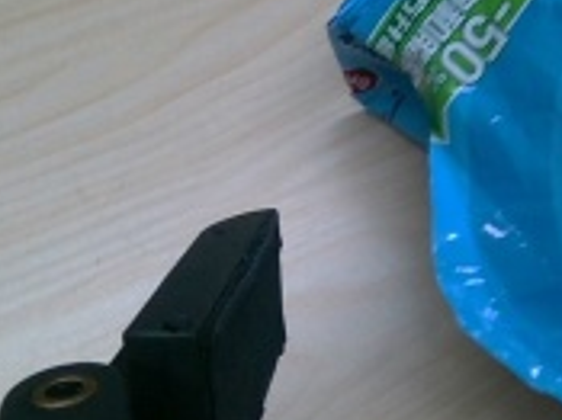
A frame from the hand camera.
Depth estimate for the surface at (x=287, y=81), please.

250 millimetres

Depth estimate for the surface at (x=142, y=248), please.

223 millimetres

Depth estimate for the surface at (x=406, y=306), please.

202 millimetres

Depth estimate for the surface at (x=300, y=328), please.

203 millimetres

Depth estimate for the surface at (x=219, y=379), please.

76 millimetres

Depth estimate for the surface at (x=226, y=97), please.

249 millimetres

